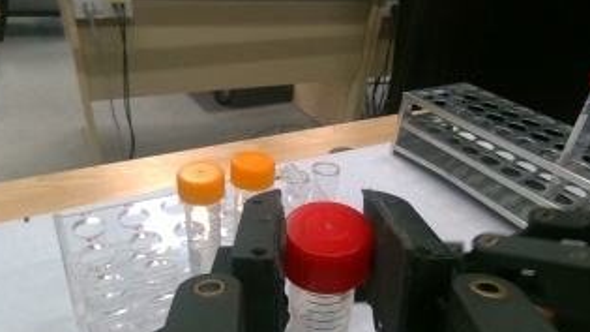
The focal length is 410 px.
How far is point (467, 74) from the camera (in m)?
1.291
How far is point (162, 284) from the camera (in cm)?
19.3
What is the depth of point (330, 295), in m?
0.095
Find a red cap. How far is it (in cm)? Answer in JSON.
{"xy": [328, 231], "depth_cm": 9.9}
